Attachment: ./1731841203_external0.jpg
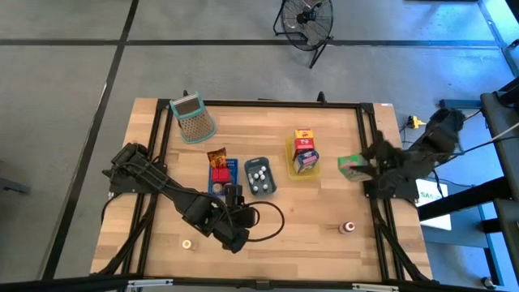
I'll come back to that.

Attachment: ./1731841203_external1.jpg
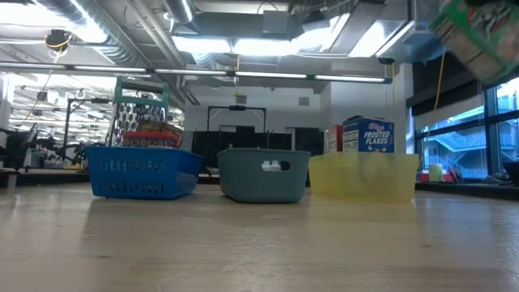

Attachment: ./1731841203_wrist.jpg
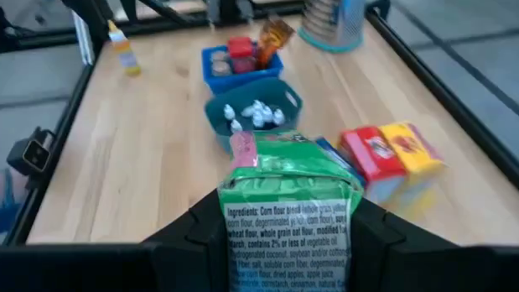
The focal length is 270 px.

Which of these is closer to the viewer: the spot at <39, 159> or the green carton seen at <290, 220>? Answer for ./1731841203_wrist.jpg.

green carton seen at <290, 220>

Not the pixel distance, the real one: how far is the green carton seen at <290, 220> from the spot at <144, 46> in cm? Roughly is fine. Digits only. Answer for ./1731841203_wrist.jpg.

75

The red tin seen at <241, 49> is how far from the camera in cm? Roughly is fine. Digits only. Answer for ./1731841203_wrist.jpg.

52

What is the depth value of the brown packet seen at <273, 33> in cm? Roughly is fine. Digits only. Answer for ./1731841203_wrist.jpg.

54

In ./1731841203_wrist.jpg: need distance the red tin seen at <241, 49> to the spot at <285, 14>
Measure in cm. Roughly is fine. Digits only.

33

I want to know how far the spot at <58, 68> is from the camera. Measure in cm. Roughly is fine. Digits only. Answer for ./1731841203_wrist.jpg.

215

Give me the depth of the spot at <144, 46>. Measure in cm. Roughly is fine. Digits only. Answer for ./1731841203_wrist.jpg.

70

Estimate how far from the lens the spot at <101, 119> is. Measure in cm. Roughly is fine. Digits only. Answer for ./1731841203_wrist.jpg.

54

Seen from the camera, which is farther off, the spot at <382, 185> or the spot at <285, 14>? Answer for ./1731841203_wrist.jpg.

spot at <285, 14>

